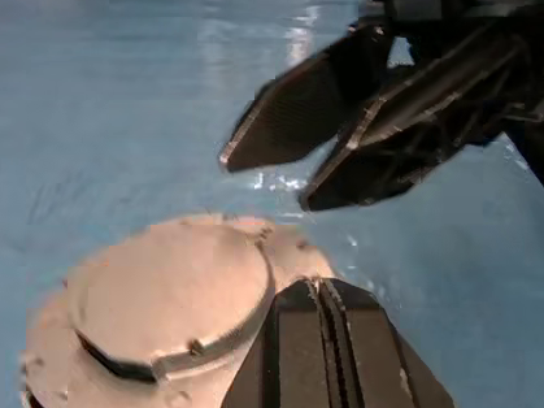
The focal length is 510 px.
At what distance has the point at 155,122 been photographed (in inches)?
14.63

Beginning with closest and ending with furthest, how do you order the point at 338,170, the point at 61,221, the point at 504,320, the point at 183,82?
1. the point at 338,170
2. the point at 504,320
3. the point at 61,221
4. the point at 183,82

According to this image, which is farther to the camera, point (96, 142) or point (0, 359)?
point (96, 142)

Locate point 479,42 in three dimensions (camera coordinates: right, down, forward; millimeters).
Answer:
(58, -45, 146)

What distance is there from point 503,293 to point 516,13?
0.400ft

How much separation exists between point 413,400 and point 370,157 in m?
0.072

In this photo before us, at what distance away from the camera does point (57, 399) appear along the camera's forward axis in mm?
126

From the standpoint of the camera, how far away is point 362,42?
6.96 inches

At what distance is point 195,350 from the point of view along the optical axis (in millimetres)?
126

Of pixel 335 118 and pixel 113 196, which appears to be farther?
pixel 113 196

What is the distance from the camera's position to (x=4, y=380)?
0.182 m

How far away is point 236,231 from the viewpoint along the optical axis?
158 mm

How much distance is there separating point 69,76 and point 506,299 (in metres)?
0.393

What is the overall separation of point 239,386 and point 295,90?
11.6 cm

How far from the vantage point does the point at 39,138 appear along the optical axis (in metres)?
0.350

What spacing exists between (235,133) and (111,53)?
0.386m

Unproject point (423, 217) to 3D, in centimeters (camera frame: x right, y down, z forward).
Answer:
(8.0, 0.8, 26.9)

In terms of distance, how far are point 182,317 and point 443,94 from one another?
88 mm

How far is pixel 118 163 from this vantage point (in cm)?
32.1

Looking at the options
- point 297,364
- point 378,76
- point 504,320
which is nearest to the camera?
point 297,364

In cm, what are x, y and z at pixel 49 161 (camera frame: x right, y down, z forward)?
(-13.8, -2.6, 32.2)

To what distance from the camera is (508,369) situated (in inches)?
7.23

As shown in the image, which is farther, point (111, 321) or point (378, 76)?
point (378, 76)
